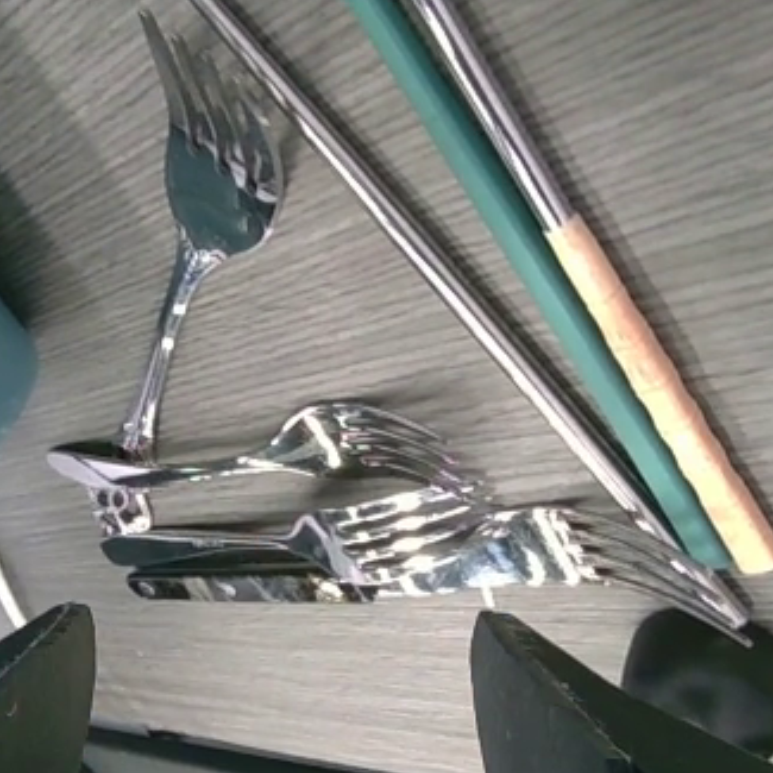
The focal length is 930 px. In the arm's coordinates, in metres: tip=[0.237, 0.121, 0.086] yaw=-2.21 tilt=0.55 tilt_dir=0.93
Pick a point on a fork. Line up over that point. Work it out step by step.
Fork: at (222, 153)
Going straight down, the gripper lands at: (473, 366)
Offset right in the picture: about -0.056 m
Offset up in the picture: about 0.032 m
Picture right, in the arm's axes = (cos(yaw), sin(yaw)) = (cos(-2.21), sin(-2.21)) = (-0.597, -0.803)
Picture up, in the arm's axes = (-sin(yaw), cos(yaw)) = (0.803, -0.597)
Move = offset right * picture right + offset up * picture up = -0.056 * (-0.597, -0.803) + 0.032 * (0.803, -0.597) = (0.059, 0.026) m
Goal = tip + move = (0.237, 0.121) + (0.059, 0.026) = (0.296, 0.147) m
Length of the move = sqrt(0.059^2 + 0.026^2) = 0.064 m
Already lined up (within 0.02 m)? 0.064 >= 0.02, so no
